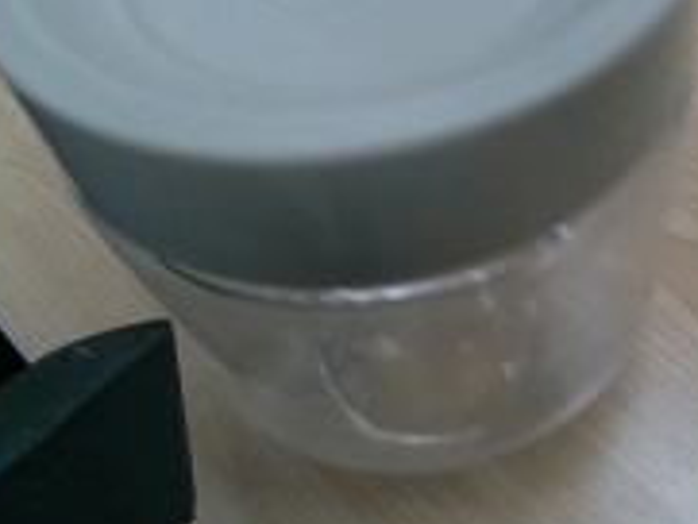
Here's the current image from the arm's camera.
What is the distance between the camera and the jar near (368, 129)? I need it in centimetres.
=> Roughly 7.2cm from the viewpoint.
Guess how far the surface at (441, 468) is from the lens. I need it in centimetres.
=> Depth: 13.6cm.
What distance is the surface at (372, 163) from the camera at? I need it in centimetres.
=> The surface at (372, 163) sits about 7.2cm away.
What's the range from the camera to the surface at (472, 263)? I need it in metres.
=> Depth: 0.082m.
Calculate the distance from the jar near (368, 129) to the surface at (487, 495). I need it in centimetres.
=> I get 8.7cm.
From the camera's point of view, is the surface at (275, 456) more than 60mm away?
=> yes
